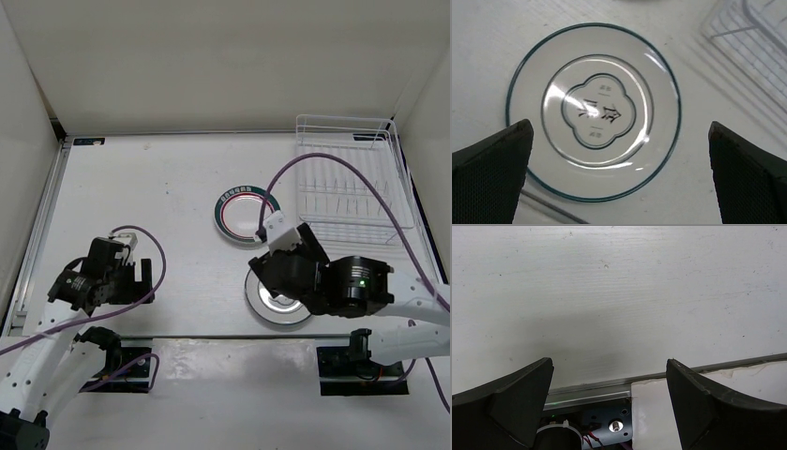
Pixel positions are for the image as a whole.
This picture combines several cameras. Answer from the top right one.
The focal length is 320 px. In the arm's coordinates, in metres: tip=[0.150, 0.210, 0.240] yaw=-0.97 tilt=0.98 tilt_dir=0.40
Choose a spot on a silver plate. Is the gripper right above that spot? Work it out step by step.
Silver plate: at (619, 134)
Spot straight below the gripper: (570, 119)
Error right in the picture ≈ 0.059 m
Error up in the picture ≈ -0.018 m
Picture right, in the arm's axes = (cos(yaw), sin(yaw)) = (cos(-0.97), sin(-0.97)) = (0.565, -0.825)
Picture up, in the arm's axes = (-sin(yaw), cos(yaw)) = (0.825, 0.565)
Move = error right * picture right + error up * picture up = 0.059 * (0.565, -0.825) + (-0.018) * (0.825, 0.565) = (0.018, -0.059) m
Target = tip + move = (0.150, 0.210) + (0.018, -0.059) = (0.168, 0.151) m
Length of the move = sqrt(0.018^2 + (-0.059)^2) = 0.062 m
Lined up (within 0.02 m)? 0.062 >= 0.02, so no
